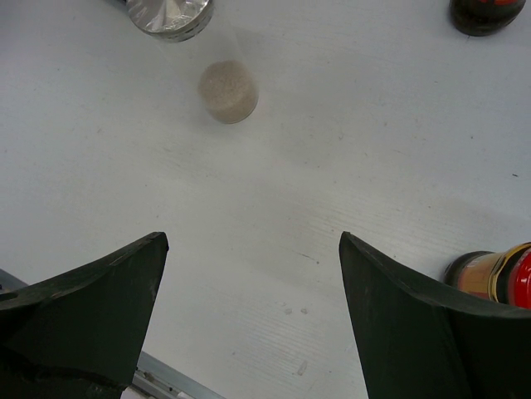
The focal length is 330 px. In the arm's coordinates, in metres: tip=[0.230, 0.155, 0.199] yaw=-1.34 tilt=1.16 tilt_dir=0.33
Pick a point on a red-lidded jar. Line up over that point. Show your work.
Red-lidded jar: pixel (499, 278)
Where the gripper would land: (299, 268)
Offset right in the picture ≈ 0.130 m
Offset up in the picture ≈ -0.015 m
Picture right, in the arm's axes = (cos(yaw), sin(yaw)) = (cos(-1.34), sin(-1.34)) = (0.229, -0.973)
Picture up, in the arm's axes = (-sin(yaw), cos(yaw)) = (0.973, 0.229)
Move = offset right × picture right + offset up × picture up = 0.130 × (0.229, -0.973) + (-0.015) × (0.973, 0.229) = (0.015, -0.130) m
New position = tip + move = (0.230, 0.155) + (0.015, -0.130) = (0.245, 0.025) m
Length of the move = √(0.015² + (-0.130)²) = 0.131 m
Lined up to begin with (within 0.02 m)? 0.131 ≥ 0.02, so no
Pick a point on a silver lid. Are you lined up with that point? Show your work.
Silver lid: pixel (172, 20)
Where the gripper would land: (299, 268)
Offset right in the picture ≈ -0.068 m
Offset up in the picture ≈ 0.162 m
Picture right, in the arm's axes = (cos(yaw), sin(yaw)) = (cos(-1.34), sin(-1.34)) = (0.229, -0.973)
Picture up, in the arm's axes = (-sin(yaw), cos(yaw)) = (0.973, 0.229)
Move = offset right × picture right + offset up × picture up = -0.068 × (0.229, -0.973) + 0.162 × (0.973, 0.229) = (0.142, 0.103) m
New position = tip + move = (0.230, 0.155) + (0.142, 0.103) = (0.372, 0.258) m
Length of the move = √(0.142² + 0.103²) = 0.175 m
Lined up (within 0.02 m)? 0.175 ≥ 0.02, so no
